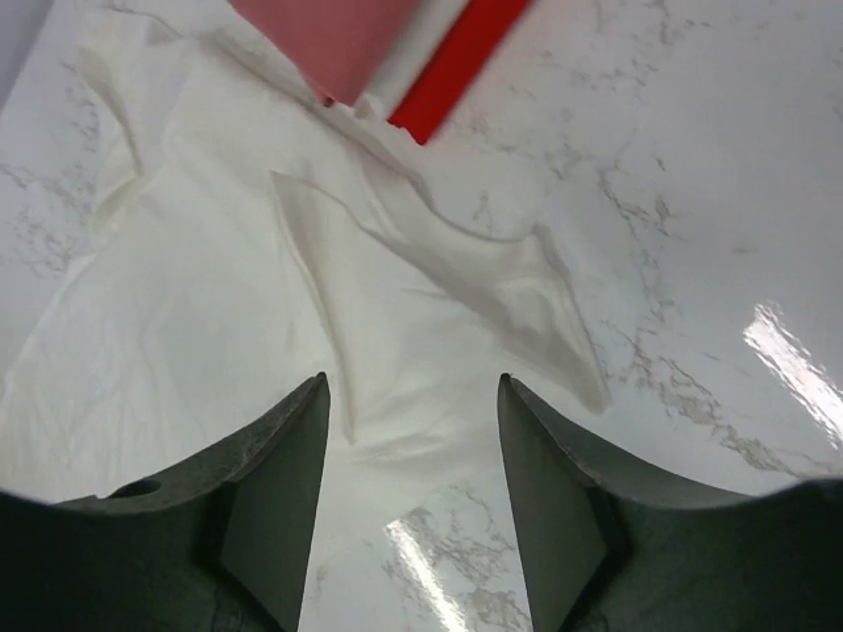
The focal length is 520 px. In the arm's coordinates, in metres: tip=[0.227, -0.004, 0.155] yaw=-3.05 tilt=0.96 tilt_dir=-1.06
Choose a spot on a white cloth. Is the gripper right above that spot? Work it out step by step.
White cloth: pixel (270, 257)
Going straight down, the gripper lands at: (549, 352)
Offset right in the image ~ -0.198 m
Offset up in the image ~ 0.060 m
Image right, in the arm's axes = (cos(yaw), sin(yaw)) = (cos(-3.05), sin(-3.05)) = (-0.996, -0.091)
Image up, in the arm's axes = (-sin(yaw), cos(yaw)) = (0.091, -0.996)
Move = offset right * image right + offset up * image up = -0.198 * (-0.996, -0.091) + 0.060 * (0.091, -0.996) = (0.203, -0.042) m
Goal = tip + move = (0.227, -0.004) + (0.203, -0.042) = (0.430, -0.046) m
Distance to move = sqrt(0.203**2 + (-0.042)**2) = 0.207 m
Lined up (within 0.02 m)? 0.207 >= 0.02, so no
